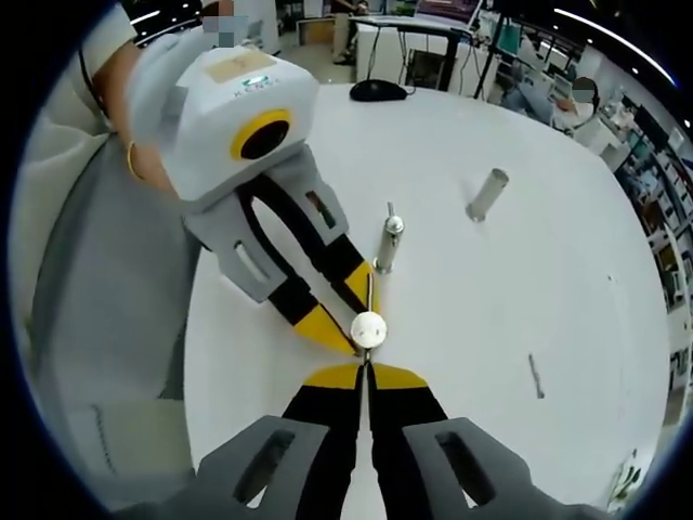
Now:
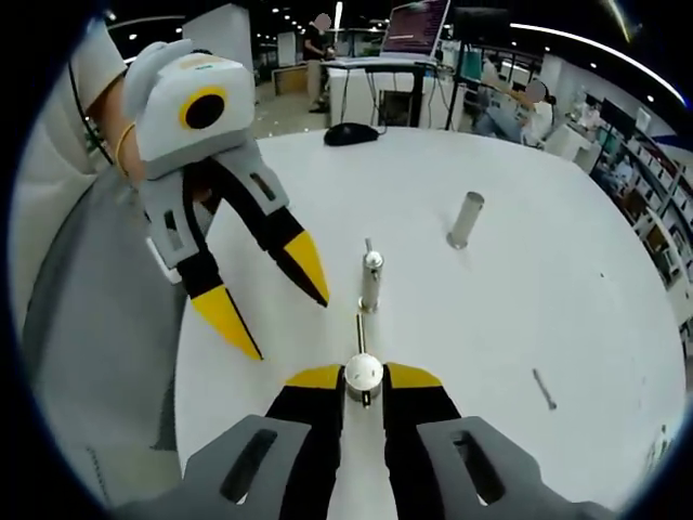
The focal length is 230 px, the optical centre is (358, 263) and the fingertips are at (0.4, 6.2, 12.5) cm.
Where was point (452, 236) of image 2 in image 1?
[471, 208]
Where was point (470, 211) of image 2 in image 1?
[493, 187]
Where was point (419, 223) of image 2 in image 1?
[441, 190]
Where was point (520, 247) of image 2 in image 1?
[536, 231]
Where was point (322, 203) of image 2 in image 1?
[345, 159]
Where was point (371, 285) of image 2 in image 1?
[389, 249]
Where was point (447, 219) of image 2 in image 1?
[469, 190]
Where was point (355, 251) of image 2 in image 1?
[377, 213]
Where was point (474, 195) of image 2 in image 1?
[499, 173]
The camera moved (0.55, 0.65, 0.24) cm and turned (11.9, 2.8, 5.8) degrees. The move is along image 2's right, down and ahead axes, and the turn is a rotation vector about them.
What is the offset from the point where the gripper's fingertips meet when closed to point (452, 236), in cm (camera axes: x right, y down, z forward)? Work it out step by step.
In image 1: (471, 208)
Lens distortion: too large to triangulate
Estimated depth ≈ 23.9 cm
Right of the camera ≈ 10.4 cm
Down from the camera ≈ -3.0 cm
From the fingertips = (right, down, depth) - fingertips = (10.4, -3.0, 23.9) - (0.4, 6.2, 12.5) = (10.0, -9.2, 11.4) cm
Between the fingers? no
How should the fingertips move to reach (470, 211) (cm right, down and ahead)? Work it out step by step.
In image 1: (493, 187)
Lens distortion: too large to triangulate
Estimated depth ≈ 20.2 cm
Right of the camera ≈ 10.9 cm
Down from the camera ≈ -5.1 cm
From the fingertips = (right, down, depth) - fingertips = (10.9, -5.1, 20.2) - (0.4, 6.2, 12.5) = (10.5, -11.3, 7.7) cm
Between the fingers? no
